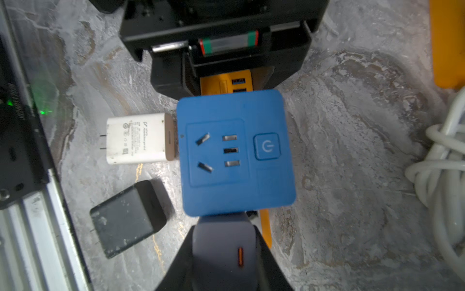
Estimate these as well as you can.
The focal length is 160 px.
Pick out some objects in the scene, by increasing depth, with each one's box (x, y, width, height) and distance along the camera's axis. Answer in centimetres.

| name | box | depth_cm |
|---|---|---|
| black charger | [90, 180, 77, 79] | 14.6 |
| white charger | [106, 113, 69, 51] | 15.4 |

